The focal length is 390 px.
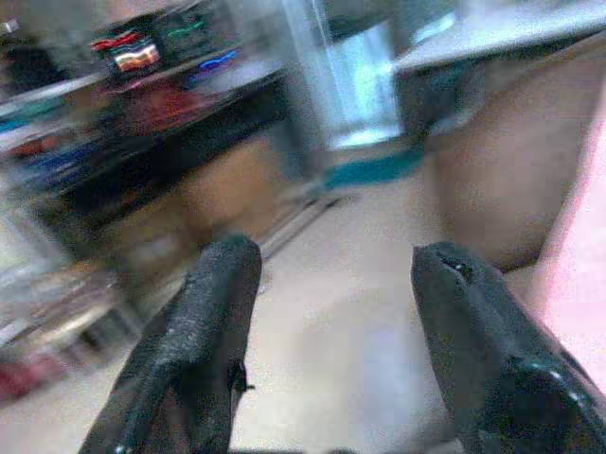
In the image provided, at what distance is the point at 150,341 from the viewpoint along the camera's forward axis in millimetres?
62

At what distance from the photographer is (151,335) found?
0.063m

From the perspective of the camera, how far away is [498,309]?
6.7 cm

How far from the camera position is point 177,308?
67mm

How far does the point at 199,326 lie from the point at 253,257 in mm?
29

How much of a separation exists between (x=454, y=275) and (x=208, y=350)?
0.159 feet

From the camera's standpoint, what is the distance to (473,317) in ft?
0.225

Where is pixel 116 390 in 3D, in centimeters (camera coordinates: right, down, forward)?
(-2.9, 2.5, 5.8)

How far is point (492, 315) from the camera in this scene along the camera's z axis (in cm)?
6.7

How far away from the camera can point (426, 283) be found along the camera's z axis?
9.3 centimetres

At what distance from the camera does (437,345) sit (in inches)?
3.53

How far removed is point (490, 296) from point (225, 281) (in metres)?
0.049

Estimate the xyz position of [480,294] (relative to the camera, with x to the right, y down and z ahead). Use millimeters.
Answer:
(32, 12, 71)

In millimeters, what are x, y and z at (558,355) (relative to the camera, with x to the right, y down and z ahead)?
(40, 20, 61)

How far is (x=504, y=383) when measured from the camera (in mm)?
63

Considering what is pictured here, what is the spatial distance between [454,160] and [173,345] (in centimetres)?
93.3
